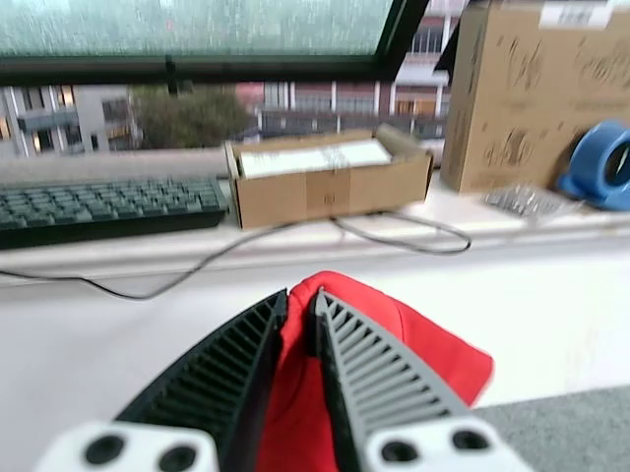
Judging by eye, the keyboard near <109, 203> is 401 mm from the camera.
Between point <467, 456> and the blue tape roll near <602, 163>, the one that comes first in depth is point <467, 456>.
From the lens, the larger box near <536, 88> is about 465 mm away.
Measured from the camera, point <366, 77> is 877 mm away.
The distance separating the small cardboard box near <331, 182> and the larger box near <536, 88> is roughly 247 mm.
